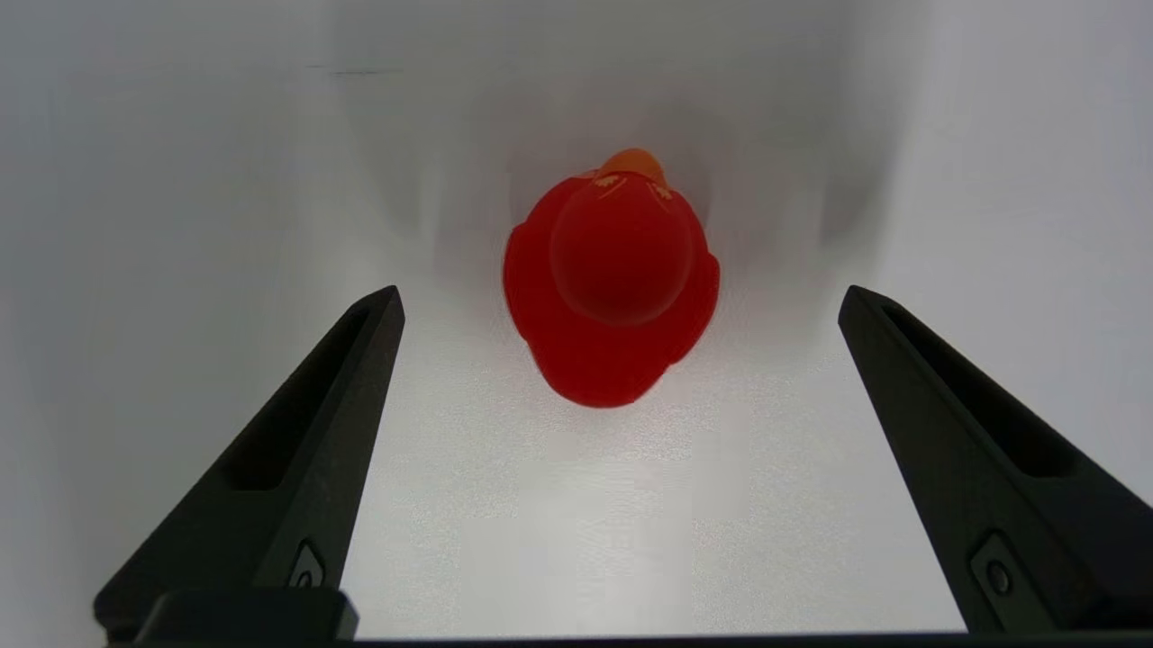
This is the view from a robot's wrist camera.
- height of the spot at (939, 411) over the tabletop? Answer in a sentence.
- Its height is 5.9 centimetres.
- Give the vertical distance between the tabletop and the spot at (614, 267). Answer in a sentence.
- It's 3.6 centimetres up.
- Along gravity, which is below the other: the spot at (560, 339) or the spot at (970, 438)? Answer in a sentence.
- The spot at (560, 339) is lower.
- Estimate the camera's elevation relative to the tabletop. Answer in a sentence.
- The camera is at 14.0 centimetres.
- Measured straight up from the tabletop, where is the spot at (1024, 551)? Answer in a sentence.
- It's 7.8 centimetres up.
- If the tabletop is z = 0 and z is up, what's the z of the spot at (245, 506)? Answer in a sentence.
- It's 7.7 centimetres up.
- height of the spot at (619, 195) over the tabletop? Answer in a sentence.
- Its height is 3.6 centimetres.
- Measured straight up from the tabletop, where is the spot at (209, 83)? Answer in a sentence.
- Its height is 0.0 centimetres.
